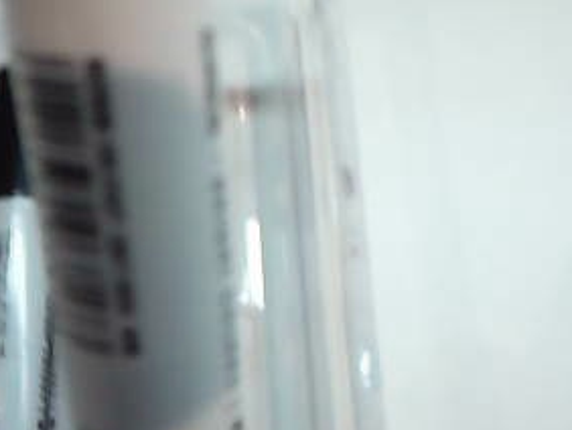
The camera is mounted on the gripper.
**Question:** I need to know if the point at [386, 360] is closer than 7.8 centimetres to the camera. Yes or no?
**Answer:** No.

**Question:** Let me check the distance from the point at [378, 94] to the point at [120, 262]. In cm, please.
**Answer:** 15.4 centimetres.

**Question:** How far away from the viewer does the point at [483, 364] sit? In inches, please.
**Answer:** 7.4 inches.

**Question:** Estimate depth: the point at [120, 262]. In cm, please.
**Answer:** 6.2 centimetres.

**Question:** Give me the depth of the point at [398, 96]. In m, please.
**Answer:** 0.209 metres.

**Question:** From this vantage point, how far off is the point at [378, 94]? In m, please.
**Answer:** 0.209 metres.

